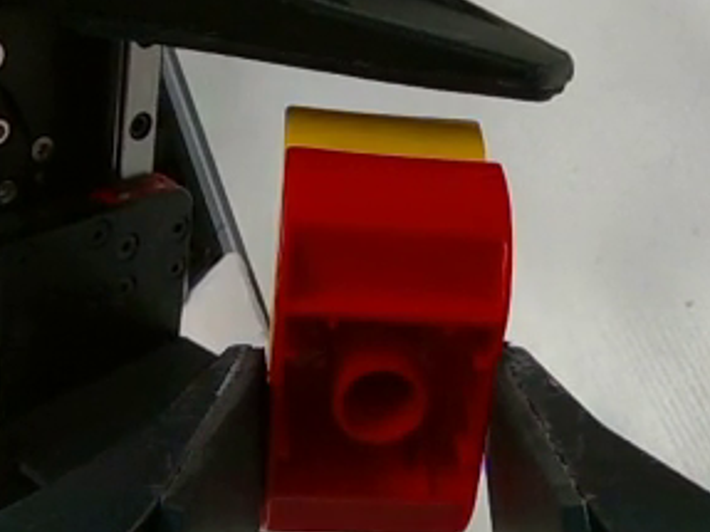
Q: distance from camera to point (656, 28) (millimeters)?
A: It's about 350 mm away.
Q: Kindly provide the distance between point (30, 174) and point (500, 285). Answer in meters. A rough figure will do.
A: approx 0.10 m
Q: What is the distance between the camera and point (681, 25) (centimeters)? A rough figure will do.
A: About 34 cm from the camera.
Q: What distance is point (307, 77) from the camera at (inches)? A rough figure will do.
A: I'd estimate 19 in.
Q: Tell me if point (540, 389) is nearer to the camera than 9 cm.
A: No.
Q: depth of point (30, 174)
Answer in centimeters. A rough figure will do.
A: About 19 cm.
